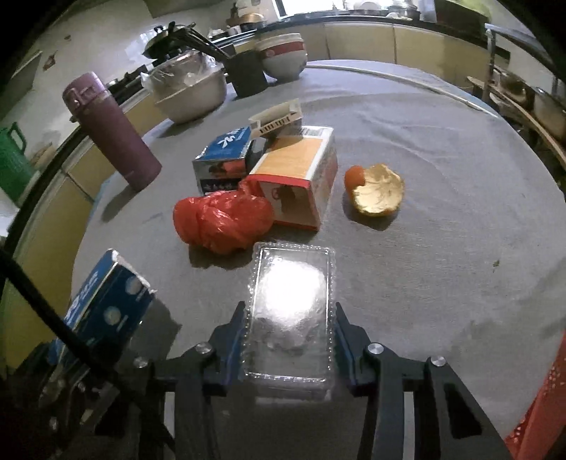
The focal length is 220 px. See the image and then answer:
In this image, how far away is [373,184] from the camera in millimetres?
153

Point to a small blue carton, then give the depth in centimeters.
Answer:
[226, 152], 18.7 centimeters

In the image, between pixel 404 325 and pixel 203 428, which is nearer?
pixel 203 428

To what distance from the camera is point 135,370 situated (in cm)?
5.7

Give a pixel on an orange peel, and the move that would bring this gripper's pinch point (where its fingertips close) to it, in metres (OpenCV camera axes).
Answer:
[379,191], offset (0.069, -0.081, 0.023)

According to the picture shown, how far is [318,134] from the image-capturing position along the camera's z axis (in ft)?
0.518

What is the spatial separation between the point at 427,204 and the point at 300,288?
0.135 m

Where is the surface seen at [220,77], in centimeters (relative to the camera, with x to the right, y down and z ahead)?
(-14.3, -37.1, 34.4)

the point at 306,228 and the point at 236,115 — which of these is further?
the point at 236,115

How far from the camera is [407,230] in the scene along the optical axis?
149 mm

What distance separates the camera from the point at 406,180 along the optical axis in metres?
0.173

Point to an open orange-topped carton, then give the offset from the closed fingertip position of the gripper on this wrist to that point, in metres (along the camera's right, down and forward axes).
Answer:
[297,177], offset (0.006, -0.083, 0.006)

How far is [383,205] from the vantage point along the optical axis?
0.489ft

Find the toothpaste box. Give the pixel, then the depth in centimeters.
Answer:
(106, 304), 8.9 centimeters

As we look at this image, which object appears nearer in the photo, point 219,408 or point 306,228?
point 219,408

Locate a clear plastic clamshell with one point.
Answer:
(292, 290)

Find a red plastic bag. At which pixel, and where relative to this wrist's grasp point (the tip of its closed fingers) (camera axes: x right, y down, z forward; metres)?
(223, 219), offset (-0.045, -0.057, 0.015)

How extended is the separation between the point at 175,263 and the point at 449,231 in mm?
242

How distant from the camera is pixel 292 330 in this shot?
0.335 feet

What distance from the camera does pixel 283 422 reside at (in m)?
0.104

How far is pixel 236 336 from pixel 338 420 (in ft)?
0.276

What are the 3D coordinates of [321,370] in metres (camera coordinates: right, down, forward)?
(0.016, 0.057, 0.091)

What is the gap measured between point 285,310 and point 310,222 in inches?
3.03
